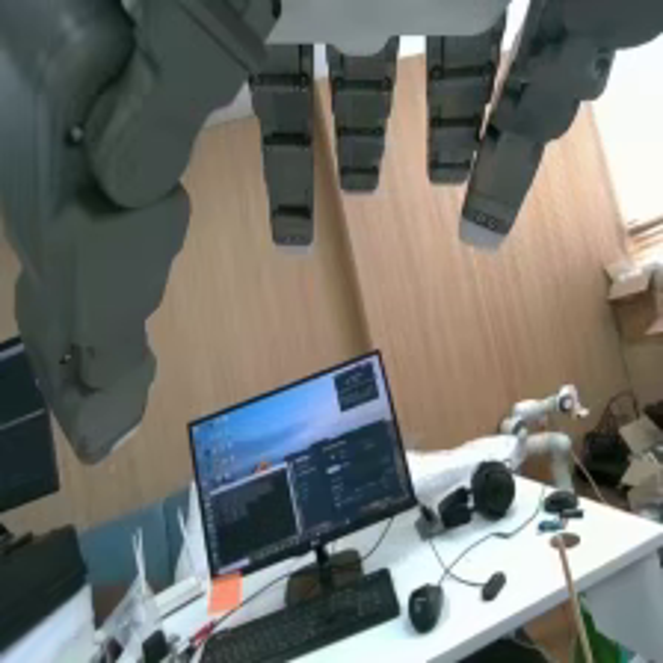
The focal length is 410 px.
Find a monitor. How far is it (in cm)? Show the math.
Pixel: (297, 469)
Edge pixels: (199, 500), (399, 433)
Span in the image = √((399 − 199)² + (500 − 433)²) = 211 px
Physical span ≈ 53.3 cm
Distance = focal length × physical span / span in the image = 410 × 53.3 / 211 = 103.6 cm
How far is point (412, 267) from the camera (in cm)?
275.8
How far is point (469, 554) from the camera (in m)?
0.928
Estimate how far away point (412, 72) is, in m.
2.976
